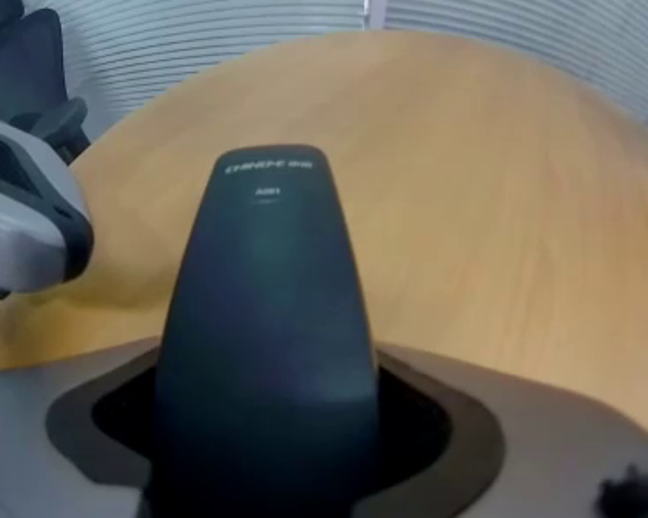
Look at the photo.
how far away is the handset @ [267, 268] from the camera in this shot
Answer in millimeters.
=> approximately 83 millimeters
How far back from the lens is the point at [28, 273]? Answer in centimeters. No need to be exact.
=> approximately 5 centimeters
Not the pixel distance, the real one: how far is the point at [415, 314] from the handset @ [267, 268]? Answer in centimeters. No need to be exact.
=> approximately 8 centimeters
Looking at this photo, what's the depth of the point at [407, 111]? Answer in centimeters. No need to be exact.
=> approximately 21 centimeters
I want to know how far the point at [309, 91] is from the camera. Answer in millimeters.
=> approximately 220 millimeters
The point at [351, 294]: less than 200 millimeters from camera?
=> yes
